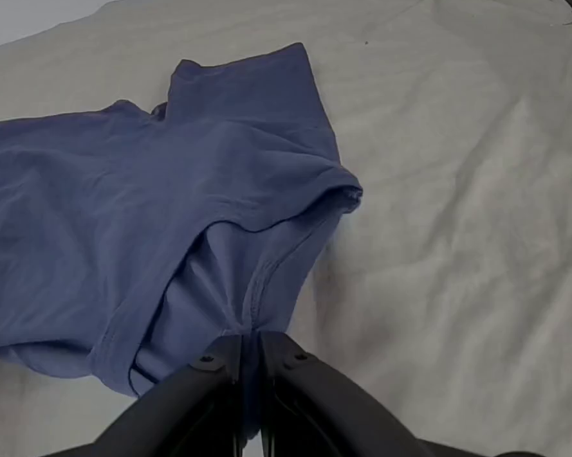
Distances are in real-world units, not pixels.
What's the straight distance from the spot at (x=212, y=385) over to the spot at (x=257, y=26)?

About 568 millimetres.

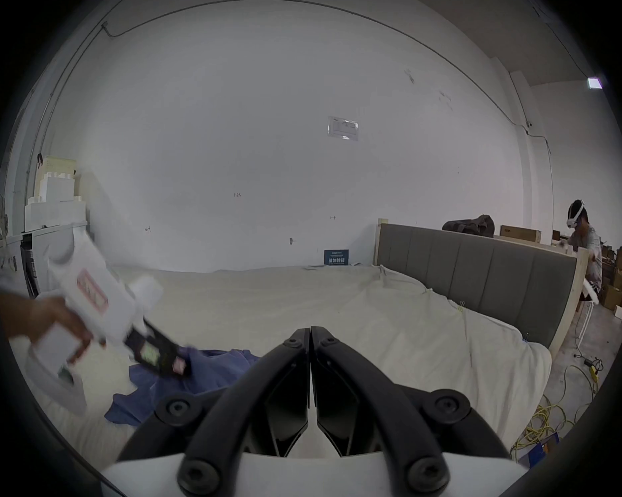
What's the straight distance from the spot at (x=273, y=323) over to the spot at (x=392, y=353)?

About 359 millimetres.

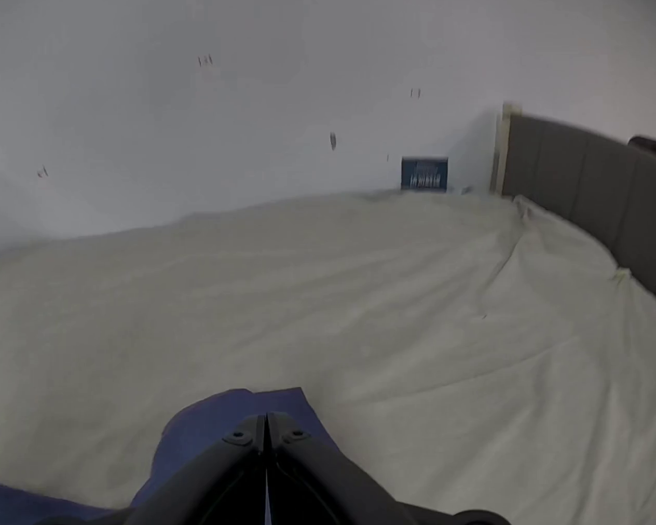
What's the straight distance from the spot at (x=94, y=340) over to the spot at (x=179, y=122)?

About 657 millimetres.

